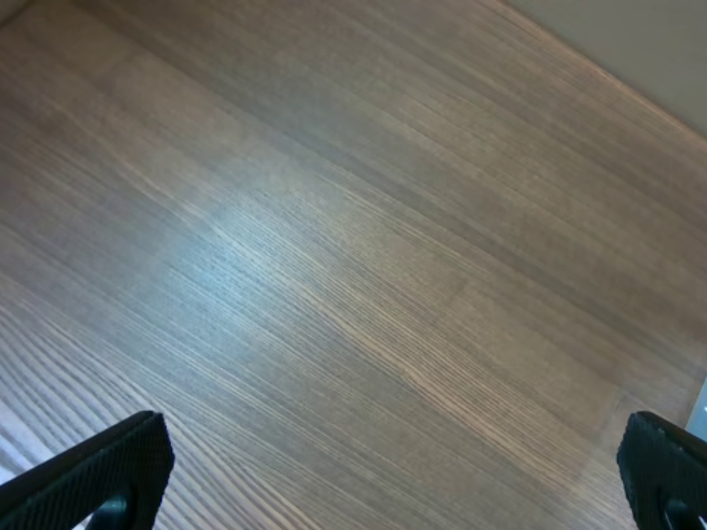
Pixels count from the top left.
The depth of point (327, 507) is 35.6cm.
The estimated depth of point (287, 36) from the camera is 46.9cm.
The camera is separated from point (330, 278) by 40.4cm.
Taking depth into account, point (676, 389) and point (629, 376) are 4.5cm apart.
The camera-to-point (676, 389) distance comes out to 38.8cm.
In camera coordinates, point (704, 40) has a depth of 39.1cm.
